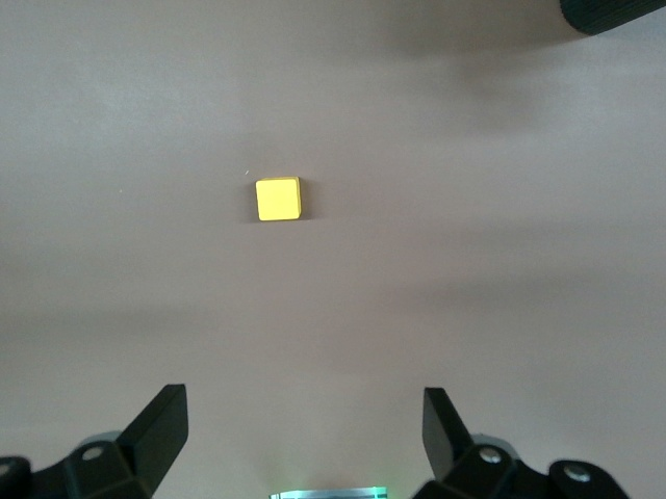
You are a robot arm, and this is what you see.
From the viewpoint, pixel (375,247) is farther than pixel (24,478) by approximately 0.463 m.
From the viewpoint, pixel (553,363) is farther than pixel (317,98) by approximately 0.097 m.
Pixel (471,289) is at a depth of 0.582 m.
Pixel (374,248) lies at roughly 0.566 m from the camera.
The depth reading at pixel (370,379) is 0.616 m.
